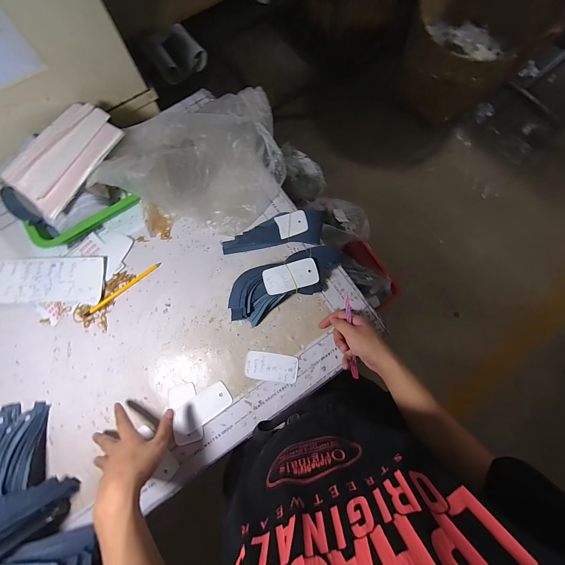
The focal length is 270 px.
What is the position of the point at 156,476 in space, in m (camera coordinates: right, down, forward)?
(-0.227, 0.348, 0.483)

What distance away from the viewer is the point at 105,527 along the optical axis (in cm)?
32.4

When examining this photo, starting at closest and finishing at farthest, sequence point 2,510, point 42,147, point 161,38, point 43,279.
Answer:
point 2,510 → point 42,147 → point 43,279 → point 161,38

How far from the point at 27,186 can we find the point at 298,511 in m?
0.679

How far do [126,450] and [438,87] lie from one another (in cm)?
208.0

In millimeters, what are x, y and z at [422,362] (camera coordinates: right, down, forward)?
(852, 487, 1630)

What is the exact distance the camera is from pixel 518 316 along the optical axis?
1425mm

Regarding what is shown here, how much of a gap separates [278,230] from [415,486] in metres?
0.469

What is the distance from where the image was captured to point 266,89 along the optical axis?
1816mm

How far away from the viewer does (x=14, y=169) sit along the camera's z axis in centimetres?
51.0

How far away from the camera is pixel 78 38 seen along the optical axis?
473 millimetres

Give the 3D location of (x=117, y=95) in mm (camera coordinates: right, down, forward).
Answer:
(-358, -405, 584)

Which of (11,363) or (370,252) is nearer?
(11,363)

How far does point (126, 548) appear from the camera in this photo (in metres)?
0.313

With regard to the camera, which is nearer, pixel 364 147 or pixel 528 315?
pixel 528 315

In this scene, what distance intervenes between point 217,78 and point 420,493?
2114mm

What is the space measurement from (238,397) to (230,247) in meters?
0.311

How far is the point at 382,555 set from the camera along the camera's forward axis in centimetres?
19.5

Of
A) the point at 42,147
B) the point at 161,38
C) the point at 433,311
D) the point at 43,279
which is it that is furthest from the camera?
the point at 433,311

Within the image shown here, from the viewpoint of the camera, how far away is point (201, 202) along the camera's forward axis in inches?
23.28

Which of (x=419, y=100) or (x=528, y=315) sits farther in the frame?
(x=419, y=100)

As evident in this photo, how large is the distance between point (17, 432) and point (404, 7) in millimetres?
2274

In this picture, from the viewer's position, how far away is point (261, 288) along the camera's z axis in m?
0.521
